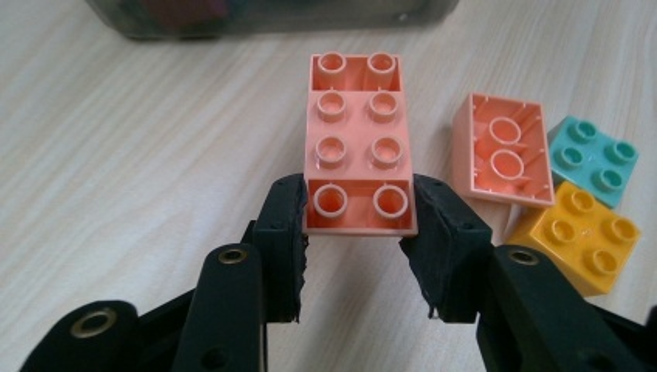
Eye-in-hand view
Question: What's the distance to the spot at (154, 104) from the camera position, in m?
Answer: It's about 0.164 m away.

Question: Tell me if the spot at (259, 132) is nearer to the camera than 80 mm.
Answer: No

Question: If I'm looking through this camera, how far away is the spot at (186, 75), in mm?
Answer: It's about 172 mm away.

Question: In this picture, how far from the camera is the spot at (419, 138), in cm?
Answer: Its depth is about 16.2 cm.

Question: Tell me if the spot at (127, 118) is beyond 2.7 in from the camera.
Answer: Yes

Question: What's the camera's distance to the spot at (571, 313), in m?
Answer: Approximately 0.055 m.

